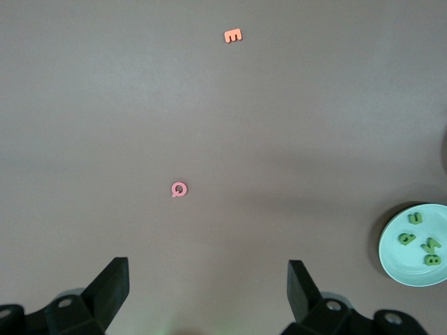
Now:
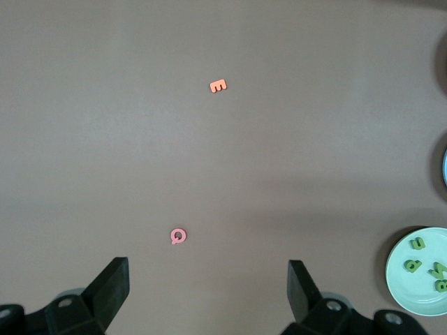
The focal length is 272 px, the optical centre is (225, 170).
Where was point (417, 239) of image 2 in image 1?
[415, 213]
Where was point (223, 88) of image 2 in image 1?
[238, 39]
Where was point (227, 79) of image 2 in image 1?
[243, 28]
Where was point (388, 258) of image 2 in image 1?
[383, 231]
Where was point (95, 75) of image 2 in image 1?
[101, 11]
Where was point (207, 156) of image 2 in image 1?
[215, 111]
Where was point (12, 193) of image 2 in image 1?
[14, 132]
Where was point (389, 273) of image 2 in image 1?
[382, 245]
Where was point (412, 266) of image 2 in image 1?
[406, 239]
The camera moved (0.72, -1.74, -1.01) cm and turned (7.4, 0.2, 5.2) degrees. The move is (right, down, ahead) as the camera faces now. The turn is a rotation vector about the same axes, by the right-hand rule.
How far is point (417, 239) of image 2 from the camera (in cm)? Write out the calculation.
Match in image 1: (415, 213)
Lens distortion: small
Without the rotation = (415, 213) rotated by (-7.4, -0.2, -5.2) degrees = (423, 232)
Disparity in y = 232 - 239 = -7 px, too small to triangulate
Estimated depth: about 58.8 cm
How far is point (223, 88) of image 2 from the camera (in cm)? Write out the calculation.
Match in image 1: (238, 39)
Lens distortion: small
Without the rotation = (238, 39) rotated by (-7.4, -0.2, -5.2) degrees = (227, 79)
Disparity in y = 79 - 88 = -9 px, too small to triangulate
Estimated depth: about 57.2 cm
